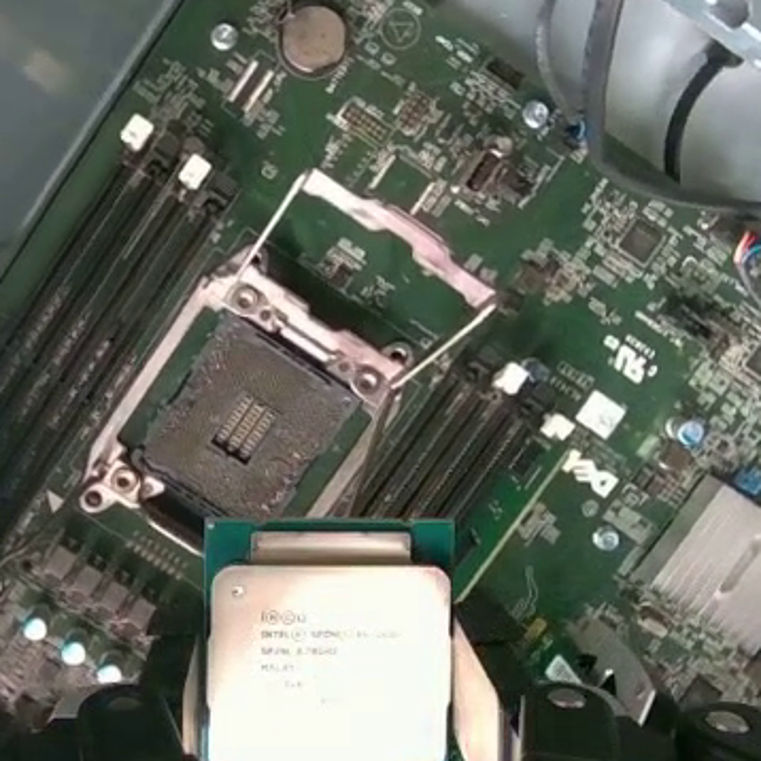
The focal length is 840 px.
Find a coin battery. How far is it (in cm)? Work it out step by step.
Location: (313, 35)
Endpoints: (312, 5), (312, 73)
Size in pixels = 73 − 5 = 68 px
Actual size ≈ 2.1 cm
Depth = focal length × actual size / size in pixels = 840 × 2.1 / 68 = 25.9 cm
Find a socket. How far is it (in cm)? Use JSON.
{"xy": [239, 424], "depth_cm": 27.4}
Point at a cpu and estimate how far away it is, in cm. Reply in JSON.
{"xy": [326, 674], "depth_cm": 14.4}
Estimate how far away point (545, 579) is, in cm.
28.4
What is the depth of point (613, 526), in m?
0.283
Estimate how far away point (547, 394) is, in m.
0.259
